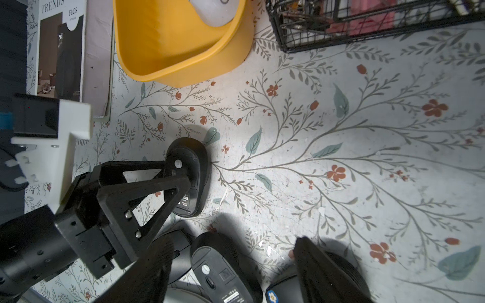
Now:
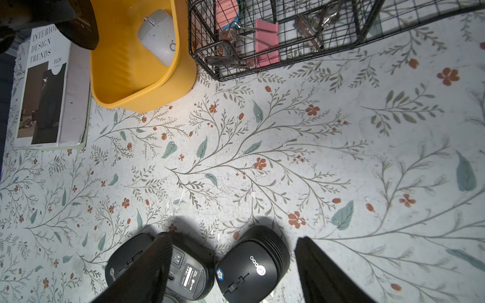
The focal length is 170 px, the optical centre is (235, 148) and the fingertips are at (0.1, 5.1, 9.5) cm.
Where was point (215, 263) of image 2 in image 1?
[262, 278]
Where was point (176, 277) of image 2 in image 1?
[216, 286]
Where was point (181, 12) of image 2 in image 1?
out of view
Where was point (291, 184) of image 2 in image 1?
[380, 208]
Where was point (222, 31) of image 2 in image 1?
out of view
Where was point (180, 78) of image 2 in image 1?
[237, 44]
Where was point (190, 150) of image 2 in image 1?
[238, 142]
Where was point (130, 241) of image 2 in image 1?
[163, 235]
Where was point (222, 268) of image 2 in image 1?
[277, 291]
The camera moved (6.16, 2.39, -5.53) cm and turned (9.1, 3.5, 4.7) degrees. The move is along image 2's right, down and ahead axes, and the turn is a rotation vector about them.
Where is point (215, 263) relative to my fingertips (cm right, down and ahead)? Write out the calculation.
Same point in image 1: (262, 278)
Lens distortion: small
With the camera's turn undone = (262, 278) rotated by (-9.1, -3.5, -4.7) degrees = (268, 323)
Disparity in y = 323 - 263 = 60 px
Pixels from centre = 323 - 148 = 175 px
Depth = (focal length * move down - pixels from centre * move ahead) / disparity = (170 * 2.39 - 175 * (-5.53)) / 60 = (406.3 - (-967.75)) / 60 = 1374.05 / 60 = 22.9 cm
Right of the camera: about -2.6 cm
Down from the camera: about 14.6 cm
From the fingertips = (right, down, depth) - fingertips = (-2.6, 14.6, 22.9) - (0.1, 5.1, 9.5) = (-2.7, 9.5, 13.4) cm
Between the fingers? no
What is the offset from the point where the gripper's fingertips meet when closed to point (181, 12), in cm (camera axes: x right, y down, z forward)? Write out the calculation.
Same point in image 1: out of view, so can't triangulate
Estimated depth: about 23.0 cm
Right of the camera: about -7.3 cm
Down from the camera: about -17.2 cm
From the fingertips = (right, down, depth) - fingertips = (-7.3, -17.2, 23.0) - (0.1, 5.1, 9.5) = (-7.4, -22.3, 13.5) cm
Between the fingers? no
